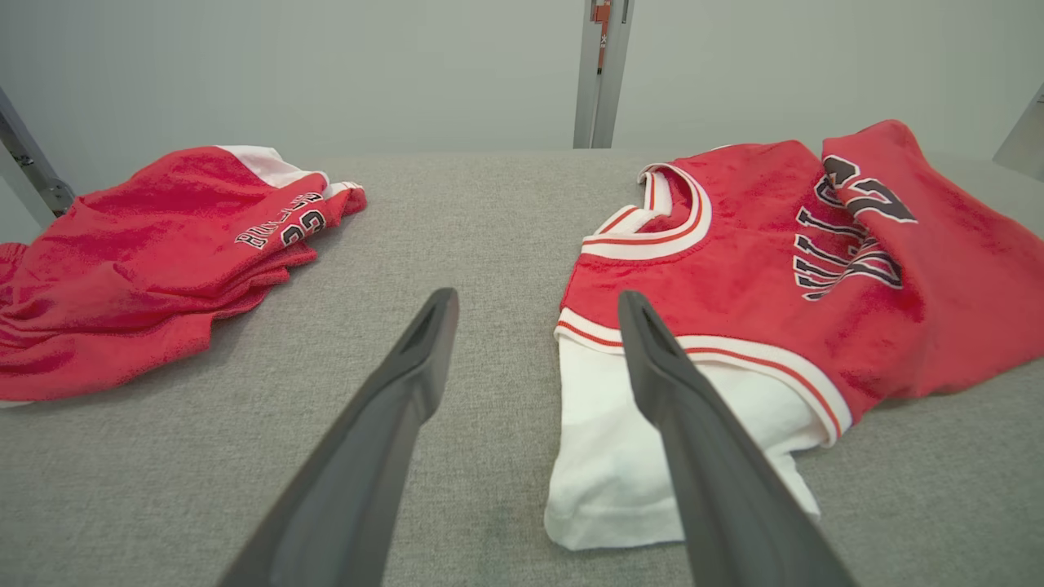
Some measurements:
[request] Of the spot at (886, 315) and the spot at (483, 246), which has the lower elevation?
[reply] spot at (483, 246)
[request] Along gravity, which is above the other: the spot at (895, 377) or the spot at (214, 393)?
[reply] spot at (895, 377)
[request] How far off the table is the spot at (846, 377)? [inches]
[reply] 1.1
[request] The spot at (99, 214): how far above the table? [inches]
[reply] 0.6
